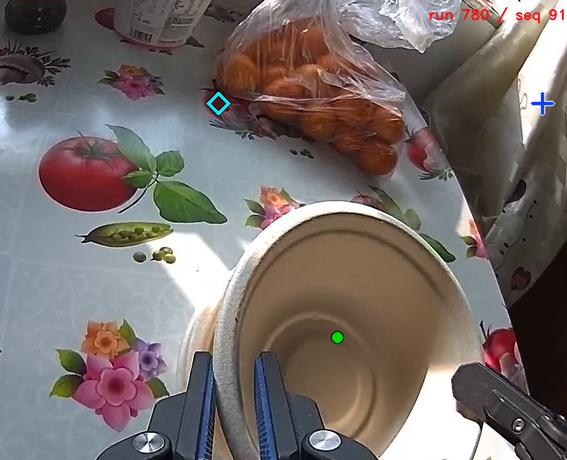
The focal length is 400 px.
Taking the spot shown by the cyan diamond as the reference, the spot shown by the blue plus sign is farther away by 126 millimeters.
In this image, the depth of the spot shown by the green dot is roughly 181 millimeters.
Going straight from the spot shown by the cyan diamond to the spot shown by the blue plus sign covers 472 millimeters.
